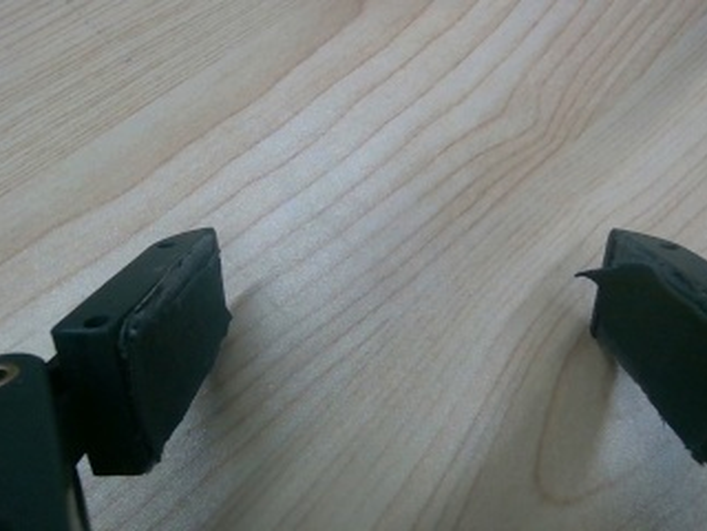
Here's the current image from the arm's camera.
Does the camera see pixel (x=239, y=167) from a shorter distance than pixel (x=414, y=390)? No.
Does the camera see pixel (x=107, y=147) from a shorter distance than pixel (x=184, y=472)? No.
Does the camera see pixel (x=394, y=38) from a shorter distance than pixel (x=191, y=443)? No.
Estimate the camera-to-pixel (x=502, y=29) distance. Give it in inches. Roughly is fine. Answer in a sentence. Its depth is about 5 in.
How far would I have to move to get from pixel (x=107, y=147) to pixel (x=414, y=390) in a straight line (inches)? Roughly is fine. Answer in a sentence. I get 4 in.
